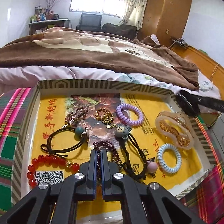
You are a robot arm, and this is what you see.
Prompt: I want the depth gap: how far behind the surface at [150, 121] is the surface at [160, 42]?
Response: 139.4 centimeters

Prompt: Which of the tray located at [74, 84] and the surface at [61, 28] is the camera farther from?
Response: The surface at [61, 28]

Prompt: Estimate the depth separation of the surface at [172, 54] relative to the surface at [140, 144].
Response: 106.2 centimeters

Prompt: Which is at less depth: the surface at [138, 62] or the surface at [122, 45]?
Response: The surface at [138, 62]

